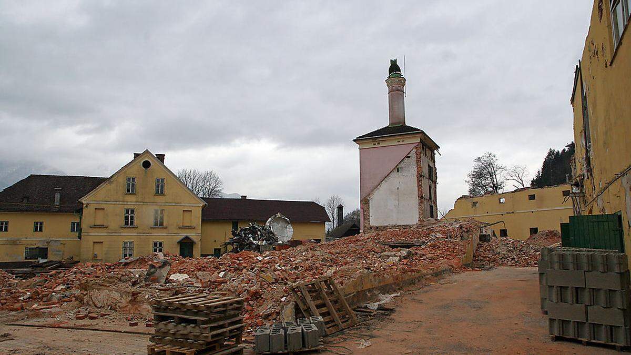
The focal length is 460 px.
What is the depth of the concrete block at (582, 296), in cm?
743.4
